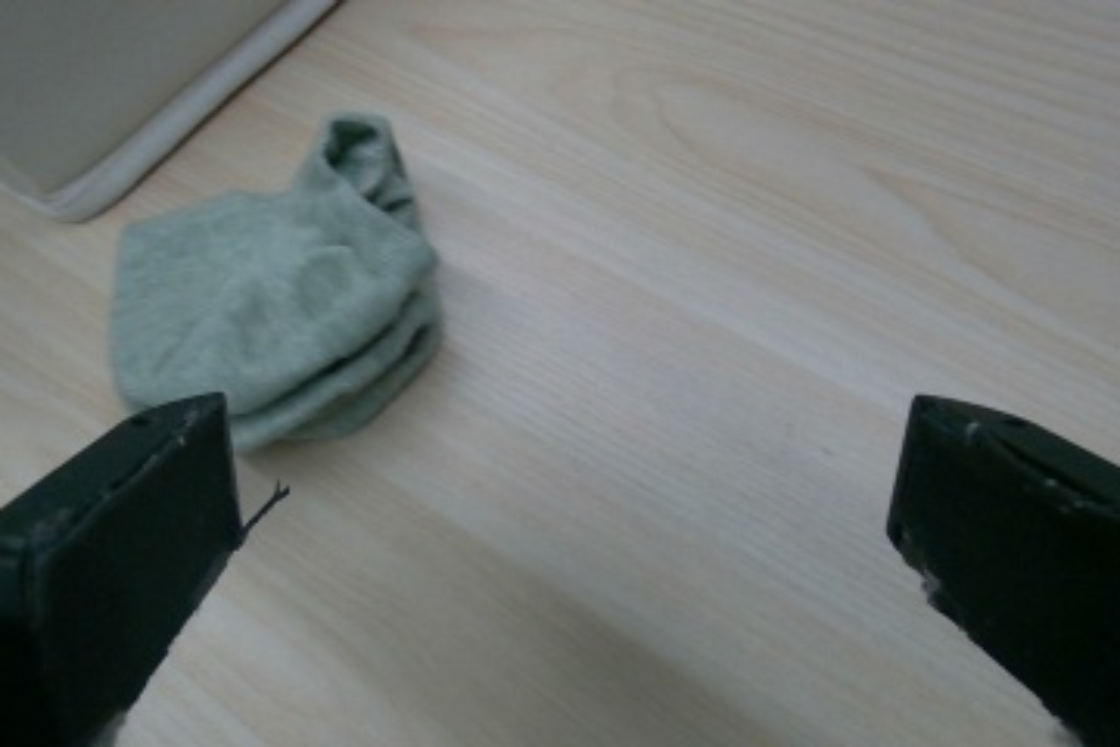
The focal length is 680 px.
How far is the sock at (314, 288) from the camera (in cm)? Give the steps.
Actual size: about 7.6 cm
Edge pixels: (120, 392), (422, 232)
Size in the image = sqrt((422 - 120)^2 + (392 - 232)^2) = 342 px
Depth = focal length * actual size / size in the image = 680 * 7.6 / 342 = 15.1 cm
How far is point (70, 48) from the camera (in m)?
0.180
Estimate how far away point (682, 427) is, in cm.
16.9
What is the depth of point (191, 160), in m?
0.217
